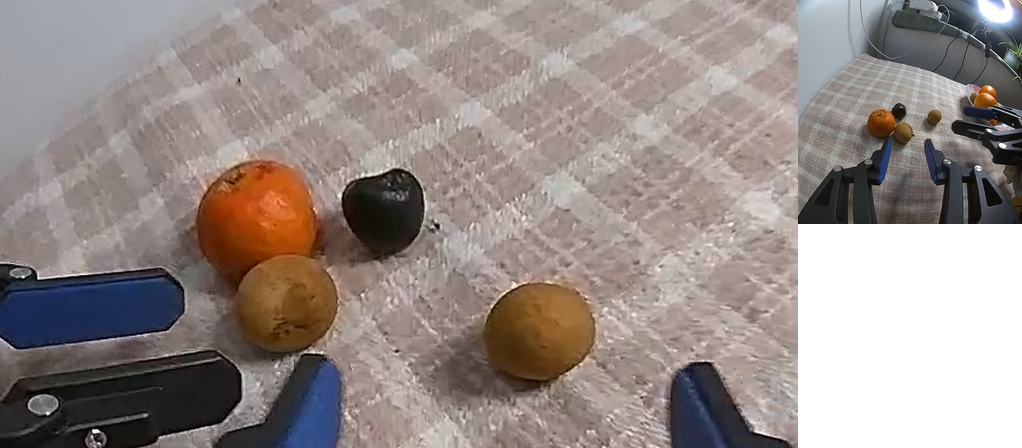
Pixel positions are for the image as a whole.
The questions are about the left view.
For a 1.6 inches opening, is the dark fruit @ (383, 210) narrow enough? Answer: Yes.
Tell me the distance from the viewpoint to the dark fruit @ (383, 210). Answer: Approximately 7.9 inches.
